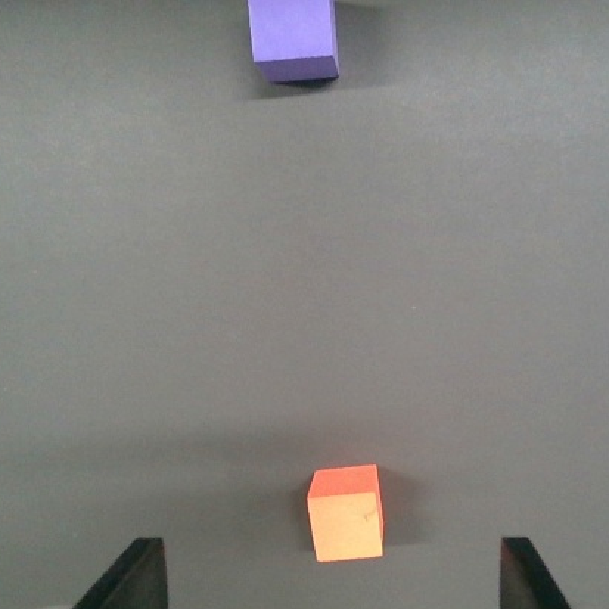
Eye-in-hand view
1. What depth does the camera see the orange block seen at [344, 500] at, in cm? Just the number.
49.4
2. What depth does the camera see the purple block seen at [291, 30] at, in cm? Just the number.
41.9
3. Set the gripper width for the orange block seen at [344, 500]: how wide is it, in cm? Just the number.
6.2
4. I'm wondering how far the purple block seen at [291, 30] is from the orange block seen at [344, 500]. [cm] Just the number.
37.6
